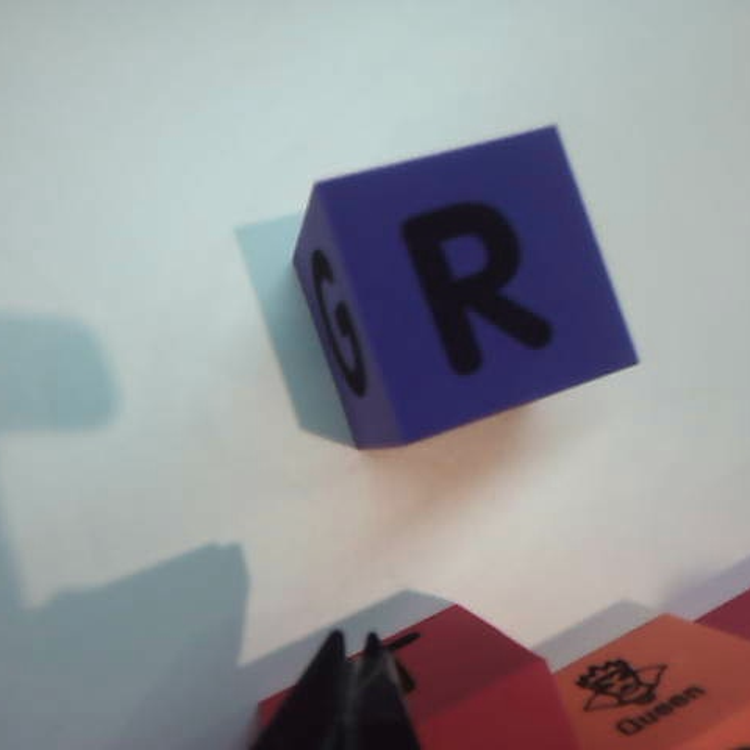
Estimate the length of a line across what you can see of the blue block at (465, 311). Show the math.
Real size ≈ 5.0 cm
Edges: (413, 159), (499, 410)
Apparent size = √((499 - 413)² + (410 - 159)²) = 265 px
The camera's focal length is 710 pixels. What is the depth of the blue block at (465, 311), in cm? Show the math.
Distance from the camera = focal length · real size / apparent size = 710 · 5.0 / 265 = 13.4 cm
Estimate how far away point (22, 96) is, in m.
0.165
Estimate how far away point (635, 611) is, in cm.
19.0
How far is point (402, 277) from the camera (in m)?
0.131
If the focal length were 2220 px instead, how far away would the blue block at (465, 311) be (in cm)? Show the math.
Distance from the camera = focal length · real size / apparent size = 2220 · 5.0 / 265 = 41.9 cm
